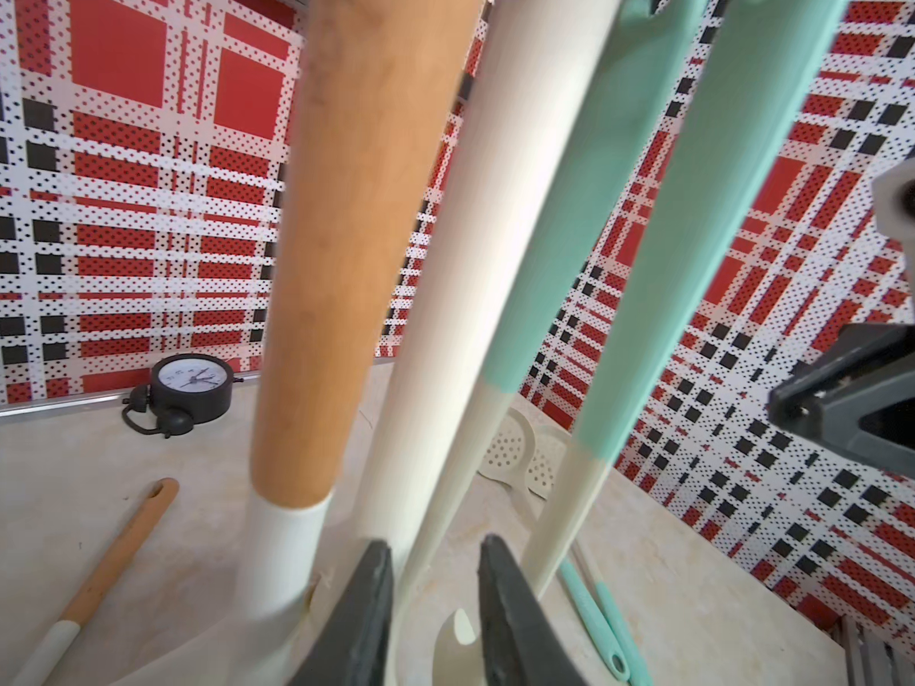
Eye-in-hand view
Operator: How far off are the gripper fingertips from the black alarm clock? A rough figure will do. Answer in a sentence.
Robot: Measured from the fingertips, the black alarm clock is 18 in away.
